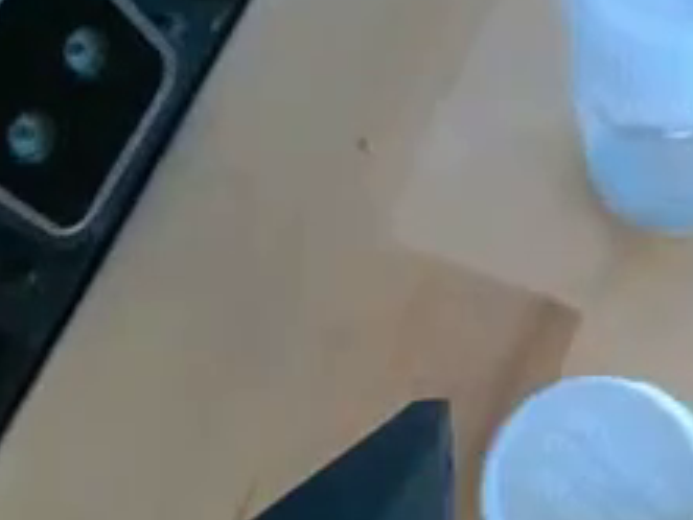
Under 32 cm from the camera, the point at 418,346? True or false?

true

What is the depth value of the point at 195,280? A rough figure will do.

21 cm

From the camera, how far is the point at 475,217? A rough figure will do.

20 cm

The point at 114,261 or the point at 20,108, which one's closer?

the point at 20,108

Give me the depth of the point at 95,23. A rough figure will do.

19 cm

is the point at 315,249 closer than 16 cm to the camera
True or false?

false

